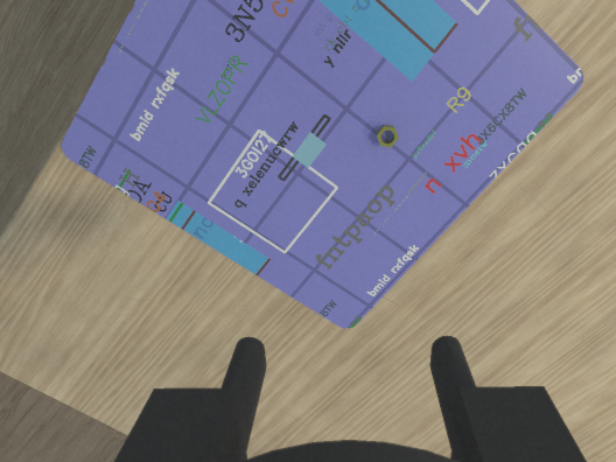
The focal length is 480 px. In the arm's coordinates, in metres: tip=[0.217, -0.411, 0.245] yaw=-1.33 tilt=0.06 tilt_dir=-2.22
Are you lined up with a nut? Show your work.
Nut: at (386, 128)
Where the gripper would land: (334, 146)
Offset right in the image ≈ 0.034 m
Offset up in the image ≈ 0.013 m
Image right, in the arm's axes = (cos(yaw), sin(yaw)) = (cos(-1.33), sin(-1.33)) = (0.238, -0.971)
Image up, in the arm's axes = (-sin(yaw), cos(yaw)) = (0.971, 0.238)
Move = offset right × image right + offset up × image up = 0.034 × (0.238, -0.971) + 0.013 × (0.971, 0.238) = (0.021, -0.030) m
Target = tip + move = (0.217, -0.411) + (0.021, -0.030) = (0.238, -0.441) m
Distance to move = √(0.021² + (-0.030)²) = 0.037 m
Lined up (within 0.02 m)? 0.037 ≥ 0.02, so no
